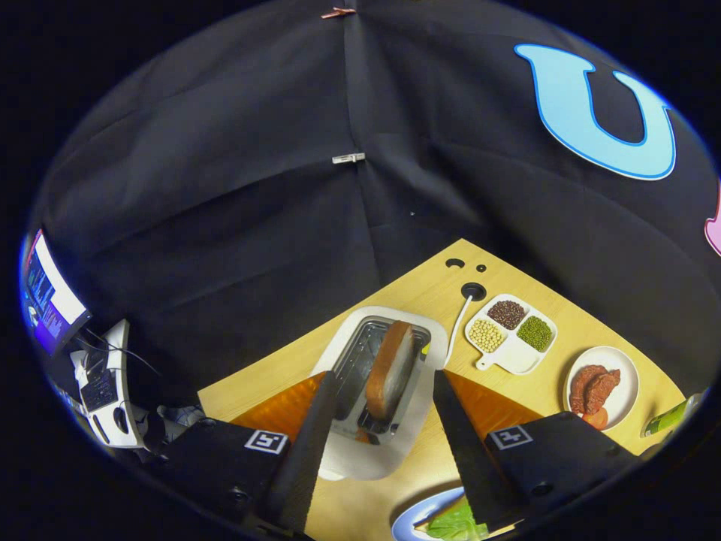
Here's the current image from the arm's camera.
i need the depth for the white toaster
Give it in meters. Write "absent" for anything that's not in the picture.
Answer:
0.158 m
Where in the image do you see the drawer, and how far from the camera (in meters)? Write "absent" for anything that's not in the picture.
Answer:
absent
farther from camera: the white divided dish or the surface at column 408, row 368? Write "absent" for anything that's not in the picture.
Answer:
the white divided dish
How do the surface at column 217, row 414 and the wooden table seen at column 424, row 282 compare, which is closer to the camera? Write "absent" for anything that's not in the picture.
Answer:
the surface at column 217, row 414
